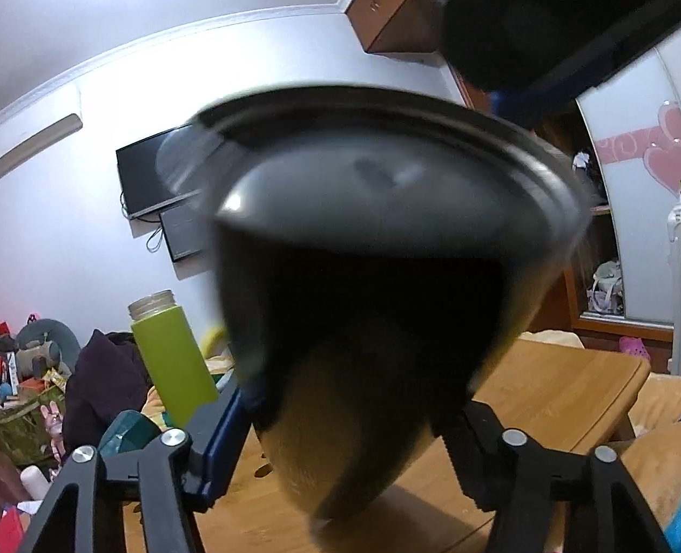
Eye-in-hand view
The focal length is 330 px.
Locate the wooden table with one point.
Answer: [560, 392]
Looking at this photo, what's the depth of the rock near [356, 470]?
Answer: I can't tell, because I don't see any rock.
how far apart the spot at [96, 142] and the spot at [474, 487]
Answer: 2262 millimetres
